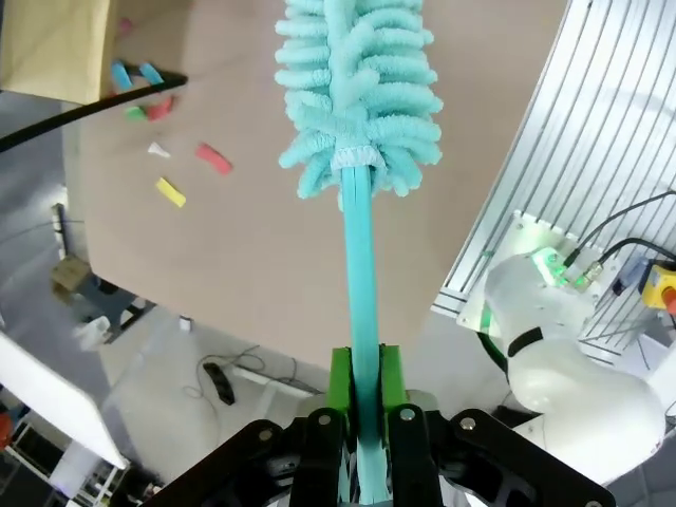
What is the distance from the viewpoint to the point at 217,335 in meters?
1.969

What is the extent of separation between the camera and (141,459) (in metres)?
3.486

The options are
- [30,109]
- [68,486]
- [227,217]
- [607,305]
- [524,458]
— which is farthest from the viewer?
[68,486]

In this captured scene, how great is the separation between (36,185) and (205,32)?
212.3 cm

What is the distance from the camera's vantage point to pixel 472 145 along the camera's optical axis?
1.312ft

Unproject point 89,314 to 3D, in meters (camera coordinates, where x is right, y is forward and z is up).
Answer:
(-1.182, 1.511, -0.253)

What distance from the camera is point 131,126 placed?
0.464 meters

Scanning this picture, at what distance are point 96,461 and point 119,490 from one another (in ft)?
1.549

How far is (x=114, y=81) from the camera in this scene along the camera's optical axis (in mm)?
427

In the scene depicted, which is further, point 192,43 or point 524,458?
point 192,43

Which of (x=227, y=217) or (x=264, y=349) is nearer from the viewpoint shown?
(x=227, y=217)

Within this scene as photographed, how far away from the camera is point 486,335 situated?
2.206 feet

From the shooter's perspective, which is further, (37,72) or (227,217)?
(227,217)

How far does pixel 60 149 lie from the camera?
5.114 feet

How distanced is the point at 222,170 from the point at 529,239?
480mm

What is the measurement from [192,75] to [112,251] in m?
0.359

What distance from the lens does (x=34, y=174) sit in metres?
1.682

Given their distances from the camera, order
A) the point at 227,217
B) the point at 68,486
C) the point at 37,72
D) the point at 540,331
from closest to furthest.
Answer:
1. the point at 37,72
2. the point at 540,331
3. the point at 227,217
4. the point at 68,486

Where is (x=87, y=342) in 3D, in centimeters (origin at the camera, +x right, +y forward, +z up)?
(-113.6, 141.9, -36.8)

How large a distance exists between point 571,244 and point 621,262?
0.118m

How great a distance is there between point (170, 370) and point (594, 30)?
2.613m

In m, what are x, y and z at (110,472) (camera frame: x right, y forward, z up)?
(-2.952, 3.713, -2.704)

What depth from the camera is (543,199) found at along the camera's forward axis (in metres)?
0.546
